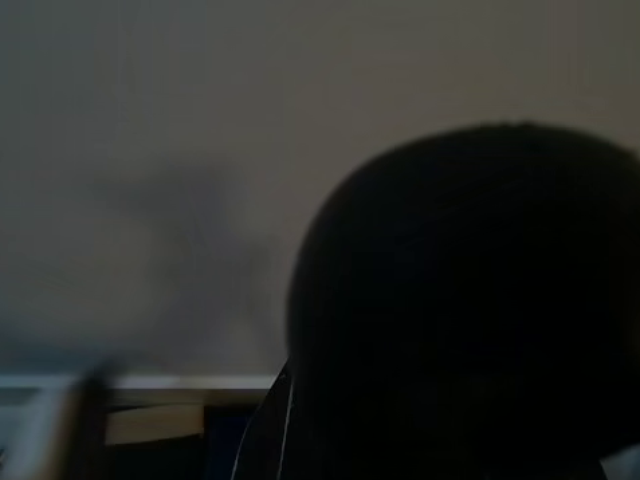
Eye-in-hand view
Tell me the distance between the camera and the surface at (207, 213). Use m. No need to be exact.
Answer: 0.35 metres from the camera.
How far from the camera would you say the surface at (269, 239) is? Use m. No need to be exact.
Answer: It's about 0.37 metres away.
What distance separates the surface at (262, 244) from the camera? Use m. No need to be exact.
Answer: That's 0.38 metres.
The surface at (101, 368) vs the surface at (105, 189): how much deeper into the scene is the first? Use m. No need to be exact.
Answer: by 0.25 metres
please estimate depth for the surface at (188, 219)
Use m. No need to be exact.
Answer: 0.36 metres.
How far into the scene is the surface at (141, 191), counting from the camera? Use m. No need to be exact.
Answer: Roughly 0.33 metres.
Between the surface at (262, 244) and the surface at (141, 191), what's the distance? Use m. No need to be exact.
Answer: ~0.09 metres
